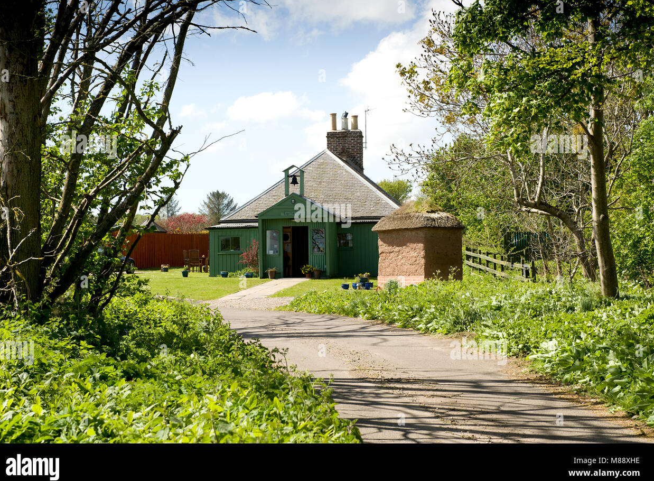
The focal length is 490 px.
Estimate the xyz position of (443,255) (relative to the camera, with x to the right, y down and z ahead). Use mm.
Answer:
(3858, 481, 16333)

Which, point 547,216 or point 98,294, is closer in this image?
point 98,294

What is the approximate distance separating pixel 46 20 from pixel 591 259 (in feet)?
43.6

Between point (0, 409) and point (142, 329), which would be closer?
point (0, 409)

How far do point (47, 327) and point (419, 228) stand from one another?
12.4 meters

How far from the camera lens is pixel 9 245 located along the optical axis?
18.9 ft

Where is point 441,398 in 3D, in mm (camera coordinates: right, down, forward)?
(1301, 1800, 5616)

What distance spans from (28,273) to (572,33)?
41.8ft

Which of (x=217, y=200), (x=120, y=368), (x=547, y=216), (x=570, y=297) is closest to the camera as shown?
(x=120, y=368)

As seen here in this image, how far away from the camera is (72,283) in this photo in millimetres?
6944

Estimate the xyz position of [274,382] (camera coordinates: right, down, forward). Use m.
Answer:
(-0.45, 1.24, 4.29)

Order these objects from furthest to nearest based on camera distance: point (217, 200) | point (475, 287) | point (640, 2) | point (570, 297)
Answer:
point (217, 200) → point (475, 287) → point (570, 297) → point (640, 2)

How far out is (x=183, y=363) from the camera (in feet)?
16.8

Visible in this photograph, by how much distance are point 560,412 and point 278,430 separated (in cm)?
356

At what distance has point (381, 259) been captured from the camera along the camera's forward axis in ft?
58.4

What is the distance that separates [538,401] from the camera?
5555 millimetres

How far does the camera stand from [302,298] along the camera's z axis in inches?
600

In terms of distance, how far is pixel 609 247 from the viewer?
9823 millimetres

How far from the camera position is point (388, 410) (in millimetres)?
5133

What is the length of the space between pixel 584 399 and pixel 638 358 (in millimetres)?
845

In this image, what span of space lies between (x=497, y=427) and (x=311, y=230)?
20.8 m
